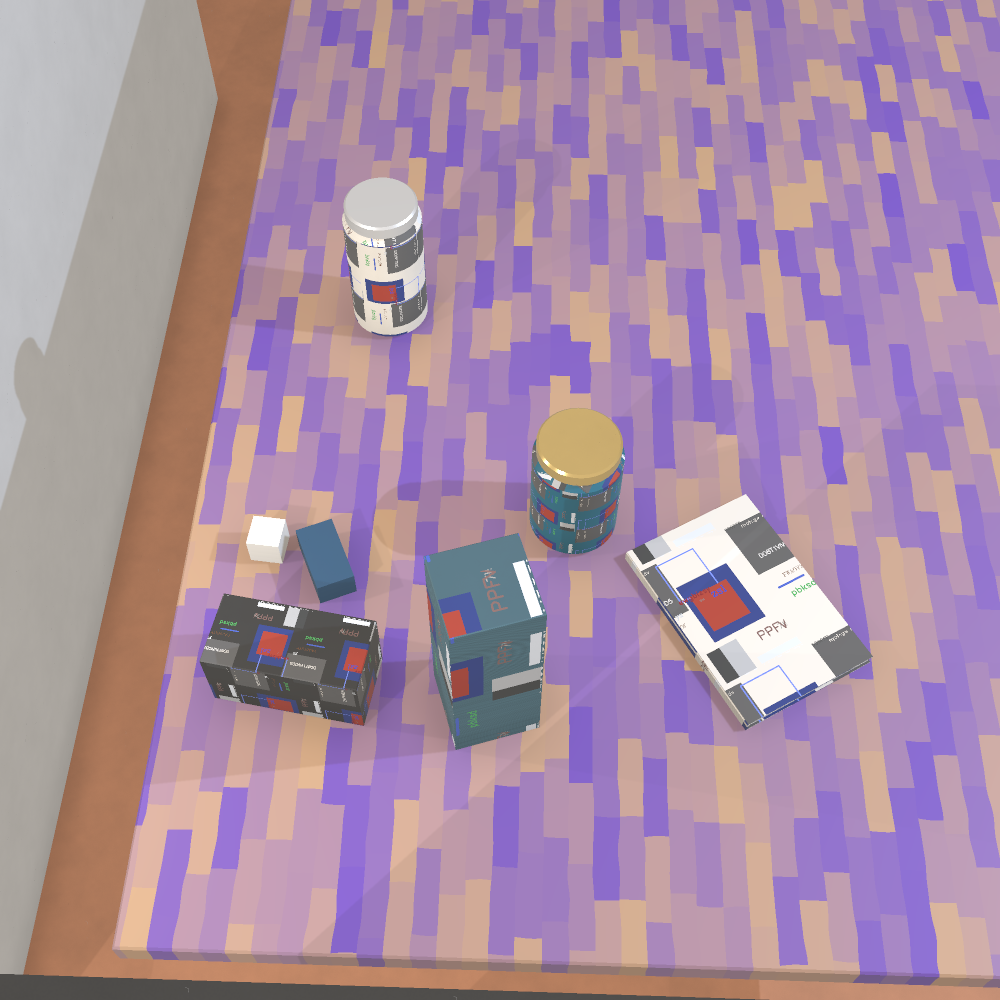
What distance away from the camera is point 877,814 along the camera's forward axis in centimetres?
105.1

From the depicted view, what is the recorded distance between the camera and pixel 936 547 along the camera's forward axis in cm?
118.8

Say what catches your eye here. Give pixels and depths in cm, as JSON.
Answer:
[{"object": "cube", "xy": [267, 539], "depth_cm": 115.6}, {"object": "jar", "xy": [576, 480], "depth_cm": 108.3}]

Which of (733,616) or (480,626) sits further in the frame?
(733,616)

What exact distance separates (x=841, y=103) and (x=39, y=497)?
3.450 feet

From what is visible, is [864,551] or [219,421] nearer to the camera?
[864,551]

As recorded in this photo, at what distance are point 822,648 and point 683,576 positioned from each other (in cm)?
13.3

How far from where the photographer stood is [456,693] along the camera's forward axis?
0.989 metres

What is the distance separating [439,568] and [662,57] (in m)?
0.872

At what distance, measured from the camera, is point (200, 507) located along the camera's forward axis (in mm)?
1209

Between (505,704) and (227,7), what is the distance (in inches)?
77.70

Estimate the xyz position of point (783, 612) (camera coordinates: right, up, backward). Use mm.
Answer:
(246, -98, -1138)

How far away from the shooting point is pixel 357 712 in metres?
1.069

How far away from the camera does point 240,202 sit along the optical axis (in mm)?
2273

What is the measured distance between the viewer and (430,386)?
4.221 feet

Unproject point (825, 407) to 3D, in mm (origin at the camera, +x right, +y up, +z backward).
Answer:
(316, 90, -1274)

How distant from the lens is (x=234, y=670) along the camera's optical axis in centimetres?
104.7

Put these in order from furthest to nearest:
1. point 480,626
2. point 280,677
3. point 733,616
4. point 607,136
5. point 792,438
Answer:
point 607,136
point 792,438
point 733,616
point 280,677
point 480,626
